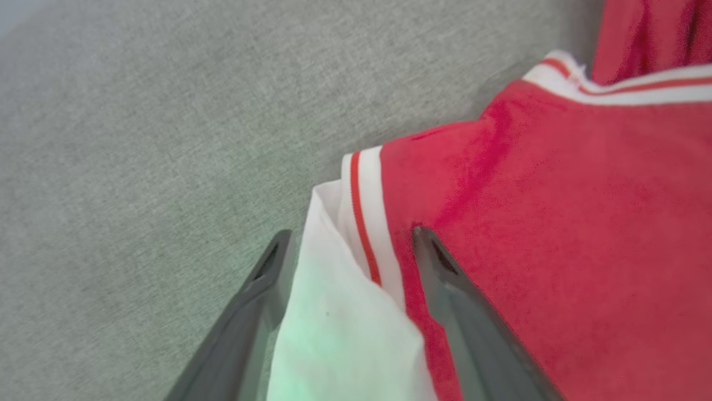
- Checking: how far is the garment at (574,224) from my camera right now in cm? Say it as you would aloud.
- eleven centimetres
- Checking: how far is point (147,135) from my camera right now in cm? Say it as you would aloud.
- thirteen centimetres
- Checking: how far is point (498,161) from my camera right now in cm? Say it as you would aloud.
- eleven centimetres
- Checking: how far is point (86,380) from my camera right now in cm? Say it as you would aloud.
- thirteen centimetres
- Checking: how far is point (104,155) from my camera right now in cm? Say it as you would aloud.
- thirteen centimetres
